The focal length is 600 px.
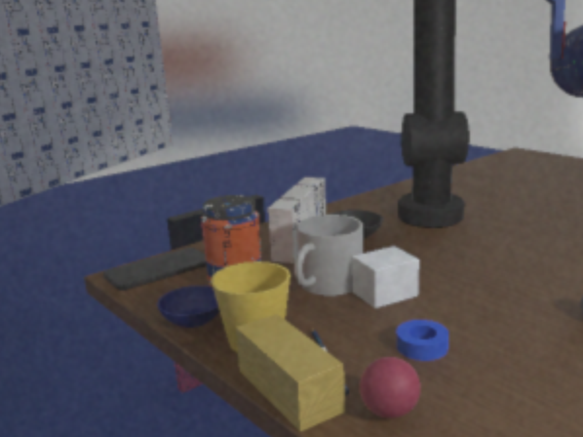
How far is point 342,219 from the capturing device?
86.0 cm

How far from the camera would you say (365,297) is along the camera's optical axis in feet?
2.571

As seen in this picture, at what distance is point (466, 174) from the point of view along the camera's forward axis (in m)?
1.359

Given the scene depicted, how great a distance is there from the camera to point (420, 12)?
0.993 meters

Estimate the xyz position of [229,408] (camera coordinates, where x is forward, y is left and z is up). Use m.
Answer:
(2.058, 0.215, -0.661)

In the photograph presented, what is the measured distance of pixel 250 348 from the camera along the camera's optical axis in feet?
1.983

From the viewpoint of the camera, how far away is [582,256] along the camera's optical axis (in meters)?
0.893

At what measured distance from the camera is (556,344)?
2.174 feet

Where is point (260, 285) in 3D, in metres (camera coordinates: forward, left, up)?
(0.721, 0.037, -0.082)

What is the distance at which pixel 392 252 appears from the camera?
2.631ft

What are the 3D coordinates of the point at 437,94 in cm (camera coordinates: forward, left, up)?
(99.9, -24.2, 20.2)

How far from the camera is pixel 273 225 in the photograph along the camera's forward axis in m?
0.908
